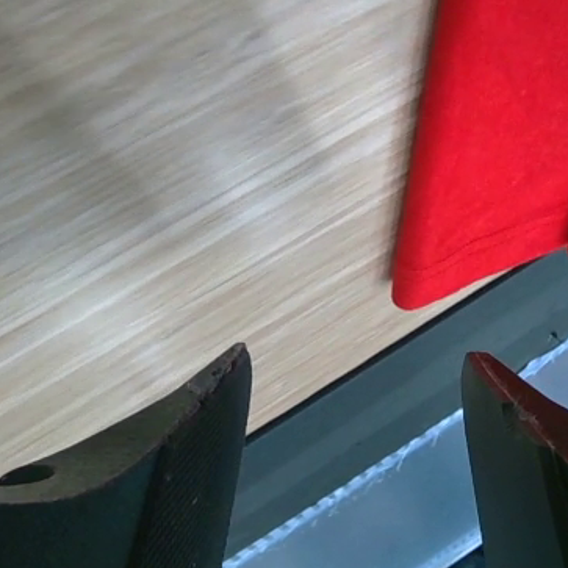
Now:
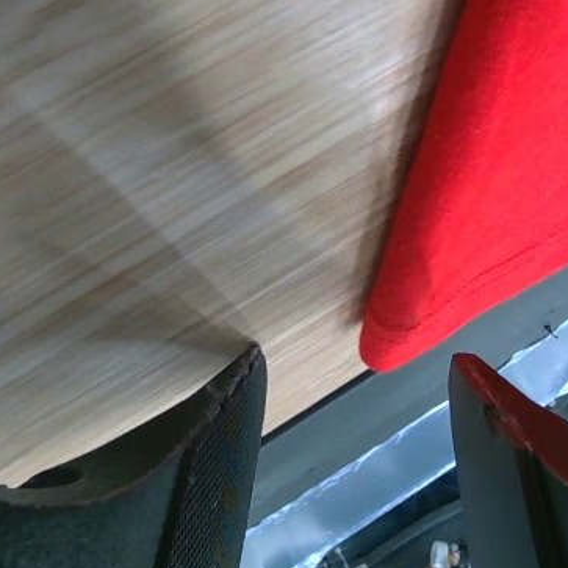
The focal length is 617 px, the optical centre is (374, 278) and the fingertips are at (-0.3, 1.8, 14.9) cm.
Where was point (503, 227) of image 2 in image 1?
[484, 201]
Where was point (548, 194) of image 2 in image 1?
[514, 182]
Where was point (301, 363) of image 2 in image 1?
[351, 310]
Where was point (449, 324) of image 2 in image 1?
[456, 280]
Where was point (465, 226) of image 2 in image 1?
[452, 187]
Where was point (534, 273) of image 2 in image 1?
[520, 253]
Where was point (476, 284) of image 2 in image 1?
[472, 247]
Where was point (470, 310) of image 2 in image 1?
[471, 273]
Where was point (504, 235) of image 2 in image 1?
[487, 208]
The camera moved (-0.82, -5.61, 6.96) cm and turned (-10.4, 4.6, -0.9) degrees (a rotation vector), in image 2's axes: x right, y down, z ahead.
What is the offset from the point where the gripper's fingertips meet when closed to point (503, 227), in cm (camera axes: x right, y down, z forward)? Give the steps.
In image 1: (484, 201)
Lens distortion: small
Without the rotation = (484, 201) rotated by (10.4, -4.6, 0.9) degrees = (439, 86)
Shift in y = 86 - 227 = -141 px
Pixels from centre = 86 - 278 = -192 px
Depth = (focal length * move down - pixels from centre * move ahead) / shift = (617 * (-5.61) - (-192) * 6.96) / (-141) = (-3461.37 - (-1336.32)) / (-141) = -2125.05 / (-141) = 15.1 cm
Right of the camera = (x - centre x) * depth / focal length = (503 - 374) * 15.1 / 617 = 3.2 cm
Down from the camera = (y - centre y) * depth / focal length = (227 - 278) * 15.1 / 617 = -1.2 cm
From the fingertips = (right, down, depth) - fingertips = (3.2, -1.2, 15.1) - (-0.3, 1.8, 14.9) = (3.5, -3.0, 0.2) cm
Between the fingers? no
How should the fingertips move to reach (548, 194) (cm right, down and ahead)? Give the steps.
In image 1: (514, 182)
Lens distortion: small
Without the rotation = (514, 182) rotated by (10.4, -4.6, 0.9) degrees = (470, 67)
Shift in y = 67 - 194 = -127 px
Pixels from centre = 67 - 278 = -211 px
Depth = (focal length * move down - pixels from centre * move ahead) / shift = (617 * (-5.61) - (-211) * 6.96) / (-127) = (-3461.37 - (-1468.56)) / (-127) = -1992.81 / (-127) = 15.7 cm
Right of the camera = (x - centre x) * depth / focal length = (548 - 374) * 15.7 / 617 = 4.4 cm
Down from the camera = (y - centre y) * depth / focal length = (194 - 278) * 15.7 / 617 = -2.1 cm
From the fingertips = (right, down, depth) - fingertips = (4.4, -2.1, 15.7) - (-0.3, 1.8, 14.9) = (4.7, -3.9, 0.8) cm
Between the fingers? no
